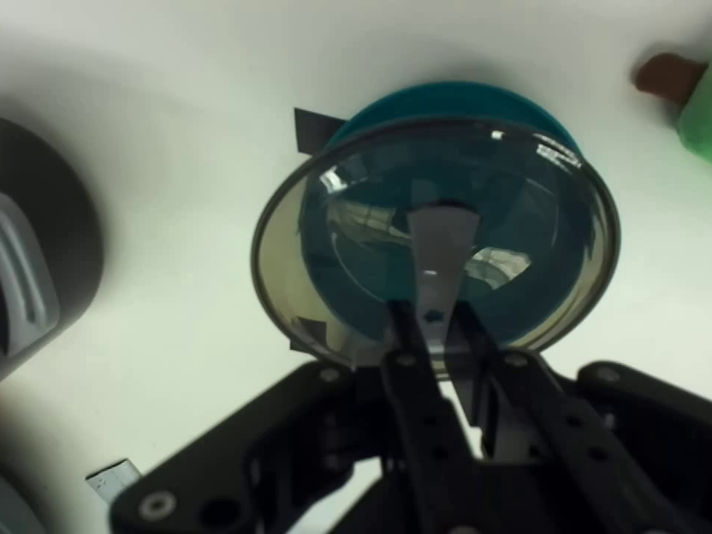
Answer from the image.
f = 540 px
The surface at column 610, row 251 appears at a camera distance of 0.178 metres.
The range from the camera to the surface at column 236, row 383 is 0.294 metres.
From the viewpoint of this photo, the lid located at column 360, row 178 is 0.169 metres away.
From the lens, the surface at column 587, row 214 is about 0.172 metres away.
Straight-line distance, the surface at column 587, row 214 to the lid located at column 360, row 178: 0.071 metres.
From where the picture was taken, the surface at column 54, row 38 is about 0.225 metres away.
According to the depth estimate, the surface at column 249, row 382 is 0.293 metres from the camera.
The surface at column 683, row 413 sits 0.109 metres from the camera.
